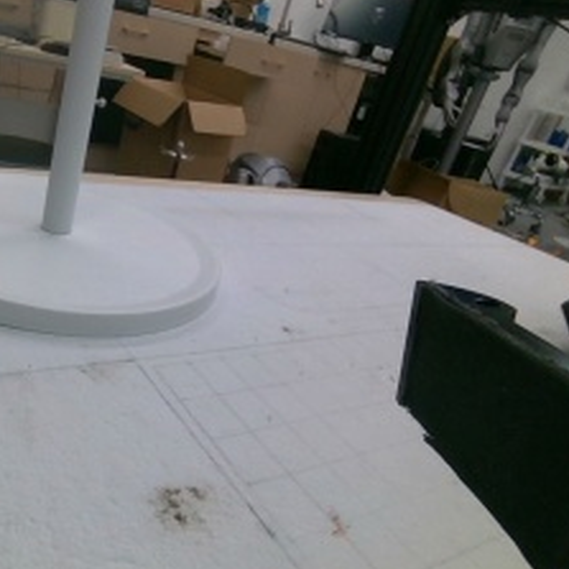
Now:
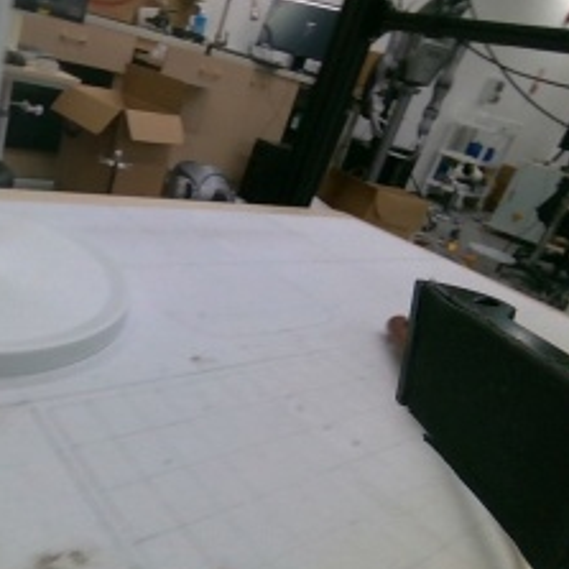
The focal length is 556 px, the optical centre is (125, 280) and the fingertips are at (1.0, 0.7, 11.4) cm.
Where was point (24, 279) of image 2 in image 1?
[119, 251]
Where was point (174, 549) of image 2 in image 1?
[284, 493]
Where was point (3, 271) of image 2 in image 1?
[100, 243]
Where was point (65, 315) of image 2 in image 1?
[161, 284]
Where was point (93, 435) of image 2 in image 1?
[197, 391]
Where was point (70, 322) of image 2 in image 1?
[166, 291]
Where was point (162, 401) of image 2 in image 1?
[258, 365]
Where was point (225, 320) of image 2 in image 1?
[311, 296]
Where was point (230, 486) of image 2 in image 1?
[331, 442]
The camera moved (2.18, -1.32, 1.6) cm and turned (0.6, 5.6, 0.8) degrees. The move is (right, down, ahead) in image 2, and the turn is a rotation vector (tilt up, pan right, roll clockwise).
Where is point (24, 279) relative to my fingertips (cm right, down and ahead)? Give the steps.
Match in image 1: (119, 251)
Lens distortion: small
With the camera's turn undone = (119, 251) rotated by (-0.6, -5.6, -0.8) degrees = (64, 257)
Shift in x = 64 − 24 = 40 px
Pixels from centre = 64 − 125 = -61 px
Depth = (focal length × move right − pixels from centre × move ahead) / shift = (556 × 2.18 − (-61) × 1.6) / 40 = (1212.08 − (-97.6)) / 40 = 1309.68 / 40 = 32.7 cm
Right of the camera = (x − centre x) × depth / focal length = (24 − 125) × 32.7 / 556 = -5.9 cm
Down from the camera = (y − centre y) × depth / focal length = (279 − 280) × 32.7 / 556 = -0.1 cm
Offset = (right, down, depth) − fingertips = (-5.9, -0.1, 32.7) − (1.0, 0.7, 11.4) = (-6.9, -0.8, 21.3) cm
If I closed now, would that point be between the fingertips? no
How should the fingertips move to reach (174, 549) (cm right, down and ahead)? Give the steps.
Match in image 1: (284, 493)
Lens distortion: small
With the camera's turn undone = (284, 493) rotated by (-0.6, -5.6, -0.8) degrees = (230, 493)
Shift in x = 230 − 174 = 56 px
Pixels from centre = 230 − 125 = 105 px
Depth = (focal length × move right − pixels from centre × move ahead) / shift = (556 × 2.18 − 105 × 1.6) / 56 = (1212.08 − 168) / 56 = 1044.08 / 56 = 18.6 cm
Right of the camera = (x − centre x) × depth / focal length = (174 − 125) × 18.6 / 556 = 1.6 cm
Down from the camera = (y − centre y) × depth / focal length = (549 − 280) × 18.6 / 556 = 9.0 cm
Offset = (right, down, depth) − fingertips = (1.6, 9.0, 18.6) − (1.0, 0.7, 11.4) = (0.6, 8.3, 7.2) cm
If I closed now, would that point be between the fingertips? no
